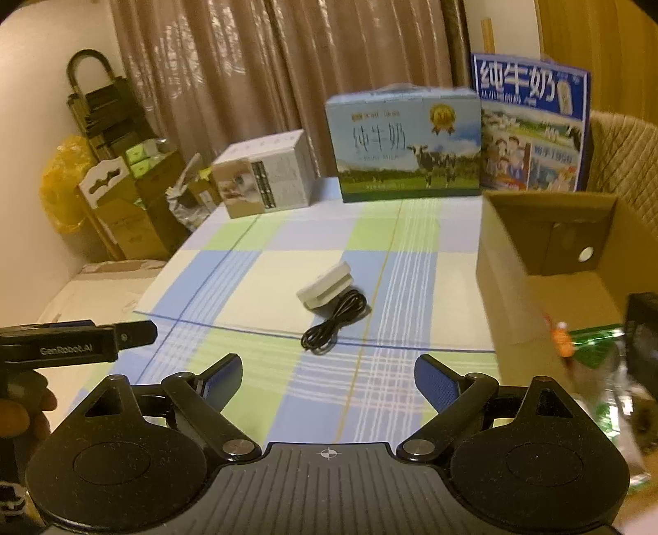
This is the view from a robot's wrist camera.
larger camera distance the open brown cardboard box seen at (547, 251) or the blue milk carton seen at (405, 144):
the blue milk carton
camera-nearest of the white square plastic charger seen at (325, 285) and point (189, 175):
the white square plastic charger seen at (325, 285)
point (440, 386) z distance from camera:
10.3 cm
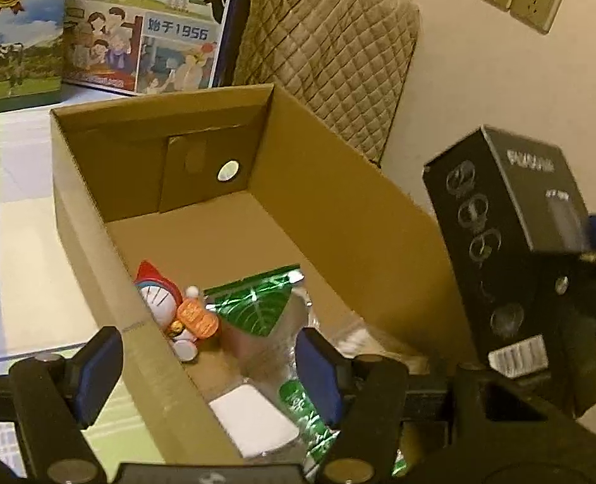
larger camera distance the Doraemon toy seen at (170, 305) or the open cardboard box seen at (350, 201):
the open cardboard box
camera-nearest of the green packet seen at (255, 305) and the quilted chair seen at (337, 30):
the green packet
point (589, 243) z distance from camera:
19.0 cm
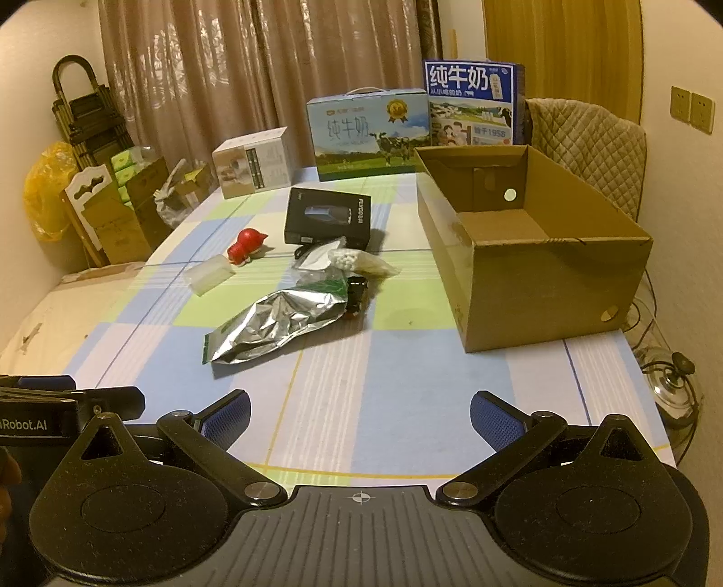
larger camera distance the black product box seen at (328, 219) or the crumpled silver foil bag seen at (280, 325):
the black product box
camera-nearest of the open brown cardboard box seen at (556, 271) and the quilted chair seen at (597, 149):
the open brown cardboard box
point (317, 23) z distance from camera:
114.6 cm
